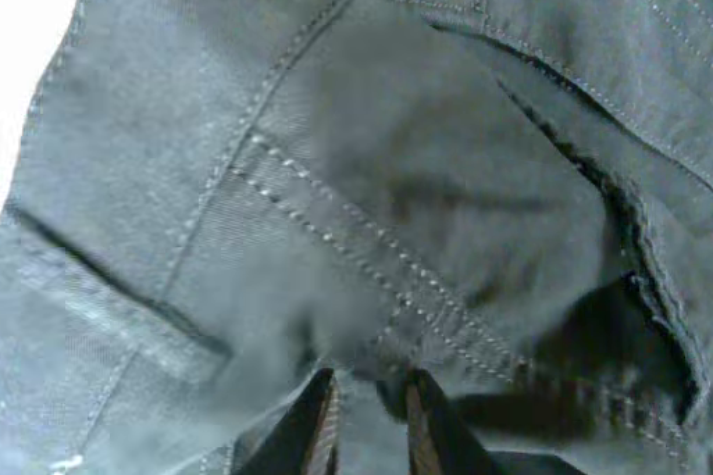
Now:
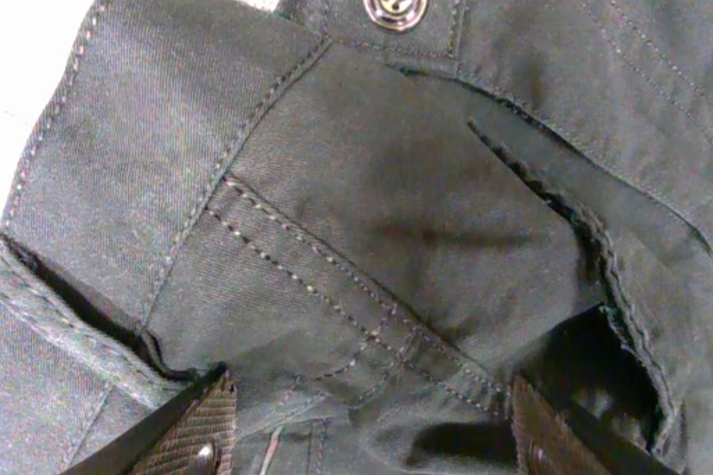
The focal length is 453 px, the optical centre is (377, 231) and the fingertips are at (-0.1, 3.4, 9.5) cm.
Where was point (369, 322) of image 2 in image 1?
[400, 286]
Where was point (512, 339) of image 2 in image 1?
[534, 308]
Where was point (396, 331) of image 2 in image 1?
[425, 295]
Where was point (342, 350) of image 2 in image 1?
[376, 315]
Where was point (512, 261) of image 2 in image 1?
[537, 227]
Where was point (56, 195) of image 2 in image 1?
[64, 155]
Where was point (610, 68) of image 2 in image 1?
[646, 25]
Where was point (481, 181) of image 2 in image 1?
[509, 142]
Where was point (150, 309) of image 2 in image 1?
[171, 276]
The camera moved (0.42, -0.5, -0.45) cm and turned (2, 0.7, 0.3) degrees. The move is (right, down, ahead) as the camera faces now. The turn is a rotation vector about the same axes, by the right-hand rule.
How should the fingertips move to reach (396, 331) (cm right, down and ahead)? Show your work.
Match in image 1: (425, 295)
Lens distortion: small
With the camera's turn undone = (425, 295) rotated by (-2, -0.7, -0.3) degrees = (420, 311)
Disparity in x = 420 - 396 = 24 px
Pixels from centre = 420 - 377 = 43 px
Depth = (focal length * move right - pixels from centre * move ahead) / disparity = (453 * 0.42 - 43 * (-0.45)) / 24 = (190.26 - (-19.35)) / 24 = 209.61 / 24 = 8.7 cm
Right of the camera = (x - centre x) * depth / focal length = (396 - 377) * 8.7 / 453 = 0.4 cm
Down from the camera = (y - centre y) * depth / focal length = (331 - 231) * 8.7 / 453 = 1.9 cm
From the fingertips = (right, down, depth) - fingertips = (0.4, 1.9, 8.7) - (-0.1, 3.4, 9.5) = (0.5, -1.5, -0.8) cm
Would closing now pinch that exact spot? maybe
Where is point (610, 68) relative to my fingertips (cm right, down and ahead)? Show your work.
Match in image 1: (646, 25)
Lens distortion: small
With the camera's turn undone = (646, 25) rotated by (-2, -0.7, -0.3) degrees = (634, 44)
Disparity in x = 634 - 610 = 24 px
Pixels from centre = 634 - 377 = 257 px
Depth = (focal length * move right - pixels from centre * move ahead) / disparity = (453 * 0.42 - 257 * (-0.45)) / 24 = (190.26 - (-115.65)) / 24 = 305.91 / 24 = 12.7 cm
Right of the camera = (x - centre x) * depth / focal length = (610 - 377) * 12.7 / 453 = 6.5 cm
Down from the camera = (y - centre y) * depth / focal length = (68 - 231) * 12.7 / 453 = -4.6 cm
From the fingertips = (right, down, depth) - fingertips = (6.5, -4.6, 12.7) - (-0.1, 3.4, 9.5) = (6.6, -8.0, 3.2) cm
Would closing now pinch that exact spot? no
